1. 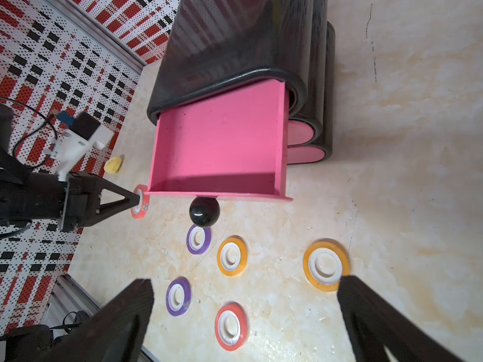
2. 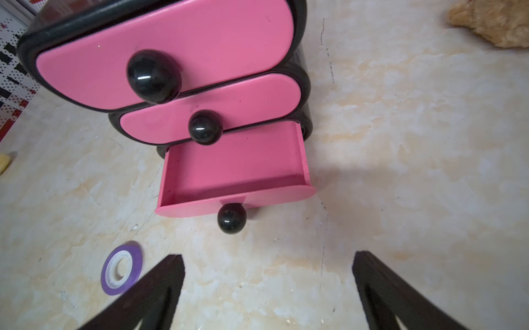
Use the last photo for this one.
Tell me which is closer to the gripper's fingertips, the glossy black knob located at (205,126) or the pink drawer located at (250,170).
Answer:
the glossy black knob
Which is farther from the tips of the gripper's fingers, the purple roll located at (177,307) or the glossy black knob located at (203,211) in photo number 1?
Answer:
the purple roll
